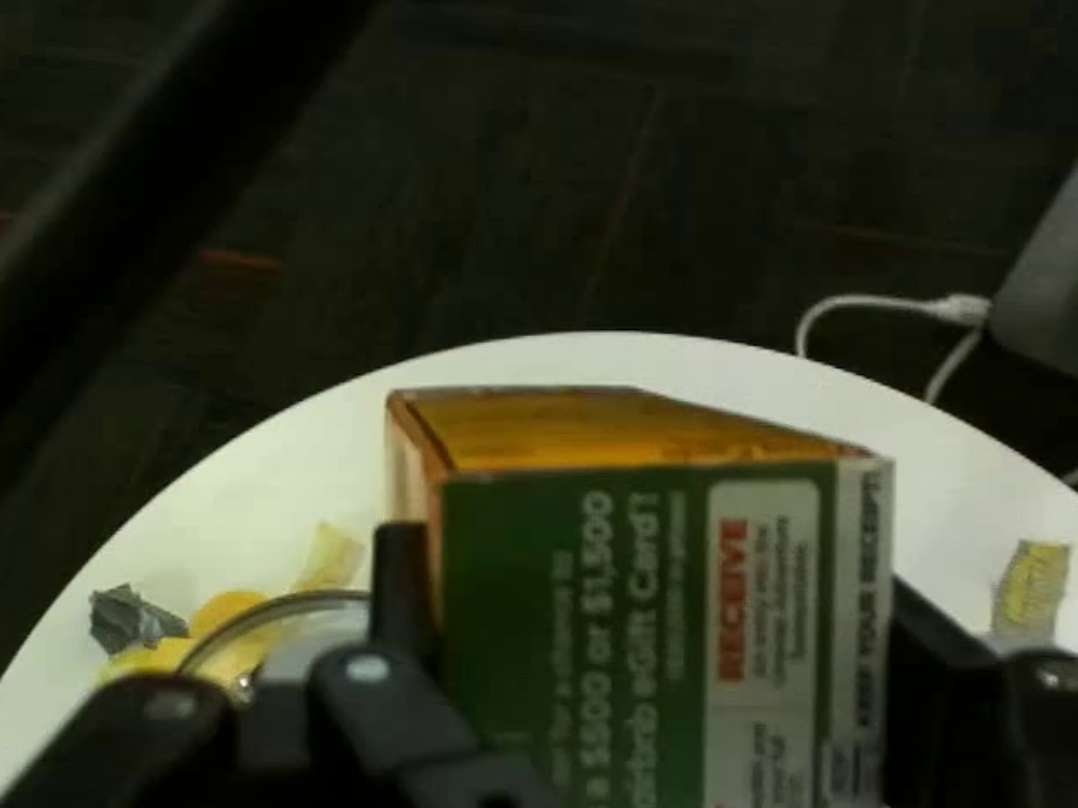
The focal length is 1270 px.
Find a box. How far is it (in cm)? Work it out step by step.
Position in the image: (653, 528)
Edge pixels: (443, 634), (886, 634)
Span in the image = 886 - 443 = 443 px
Actual span ≈ 4.8 cm
Distance = focal length * actual span / span in the image = 1270 * 4.8 / 443 = 13.8 cm
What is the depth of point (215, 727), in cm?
11.3
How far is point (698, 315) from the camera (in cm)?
154.6
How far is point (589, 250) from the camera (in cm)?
163.1
